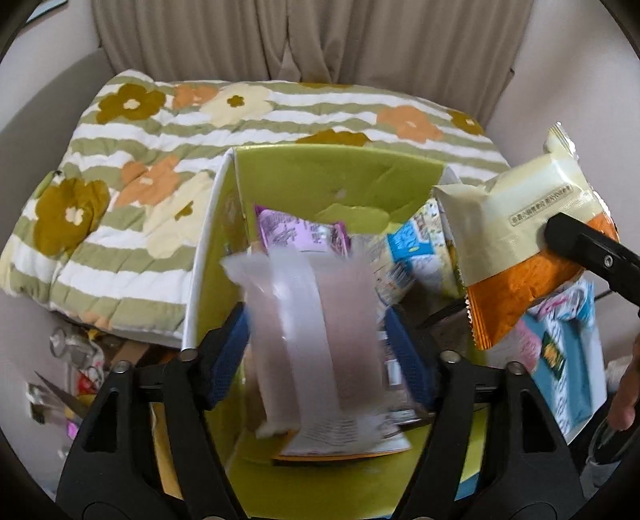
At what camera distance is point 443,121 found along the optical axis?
0.91m

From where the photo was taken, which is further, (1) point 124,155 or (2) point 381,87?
(2) point 381,87

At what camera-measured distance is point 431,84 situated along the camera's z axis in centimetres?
102.6

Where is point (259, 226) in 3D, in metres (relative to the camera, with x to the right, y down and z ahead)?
(-0.061, -0.020, 0.247)

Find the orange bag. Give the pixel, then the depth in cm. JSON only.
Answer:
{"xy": [520, 240], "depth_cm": 9.3}

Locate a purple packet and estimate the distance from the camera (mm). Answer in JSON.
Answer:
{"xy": [296, 236], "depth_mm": 215}

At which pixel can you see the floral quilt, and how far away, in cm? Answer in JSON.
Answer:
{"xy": [160, 168], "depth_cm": 60.2}

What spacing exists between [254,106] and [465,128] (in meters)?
0.93

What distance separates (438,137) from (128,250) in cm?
109.2

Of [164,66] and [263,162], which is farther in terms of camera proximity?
[164,66]

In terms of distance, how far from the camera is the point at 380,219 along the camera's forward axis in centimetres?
31.5

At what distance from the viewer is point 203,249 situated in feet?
0.54

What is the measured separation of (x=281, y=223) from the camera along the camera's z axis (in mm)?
226

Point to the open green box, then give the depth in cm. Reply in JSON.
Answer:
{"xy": [340, 180], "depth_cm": 27.0}

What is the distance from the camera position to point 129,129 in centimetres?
57.3

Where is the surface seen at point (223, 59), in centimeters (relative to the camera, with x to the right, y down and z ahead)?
(-47.5, -91.9, 89.4)

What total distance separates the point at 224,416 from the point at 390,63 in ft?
4.41

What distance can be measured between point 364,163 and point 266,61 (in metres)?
1.07

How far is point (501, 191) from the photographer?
0.10m

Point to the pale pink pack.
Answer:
(312, 336)

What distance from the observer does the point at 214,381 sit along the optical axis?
6.6 cm

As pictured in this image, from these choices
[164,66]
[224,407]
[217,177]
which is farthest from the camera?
[164,66]
